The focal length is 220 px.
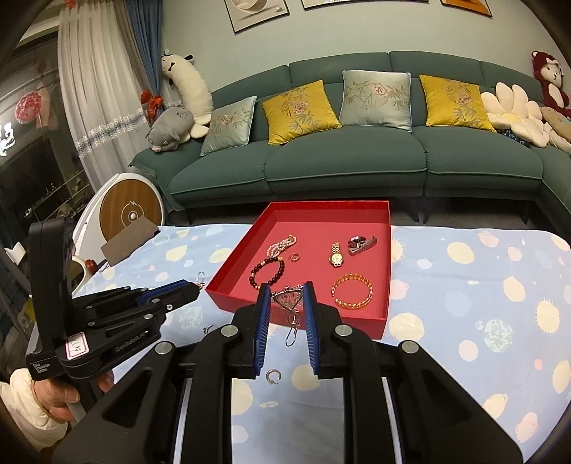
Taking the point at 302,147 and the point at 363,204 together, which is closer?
the point at 363,204

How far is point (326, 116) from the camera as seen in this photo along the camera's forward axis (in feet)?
3.593

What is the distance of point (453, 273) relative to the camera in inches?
9.88

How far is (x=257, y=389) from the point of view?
202 millimetres

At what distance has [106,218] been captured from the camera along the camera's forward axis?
90.9 centimetres

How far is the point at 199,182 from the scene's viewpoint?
3.717 ft

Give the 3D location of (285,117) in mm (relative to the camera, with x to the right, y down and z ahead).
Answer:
(-1, -653, 1146)

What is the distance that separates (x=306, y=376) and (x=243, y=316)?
0.173 metres

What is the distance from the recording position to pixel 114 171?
120.4cm

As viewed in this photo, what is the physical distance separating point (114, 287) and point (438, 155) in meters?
1.152

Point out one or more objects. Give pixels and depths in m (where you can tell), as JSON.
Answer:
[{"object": "cloth", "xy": [464, 321], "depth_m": 0.188}, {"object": "open red box", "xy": [364, 327]}, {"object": "small hoop earring", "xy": [273, 377]}, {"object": "mesh earring", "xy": [289, 302]}]

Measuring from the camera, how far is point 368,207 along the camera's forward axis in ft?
1.246

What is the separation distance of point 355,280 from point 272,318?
130mm

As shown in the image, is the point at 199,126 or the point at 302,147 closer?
the point at 302,147

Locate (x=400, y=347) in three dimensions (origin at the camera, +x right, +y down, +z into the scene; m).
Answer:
(0.041, 0.042, 0.063)

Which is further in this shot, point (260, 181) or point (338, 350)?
point (260, 181)

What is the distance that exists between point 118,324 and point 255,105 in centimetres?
154.3

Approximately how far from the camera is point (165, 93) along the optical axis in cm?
153.3
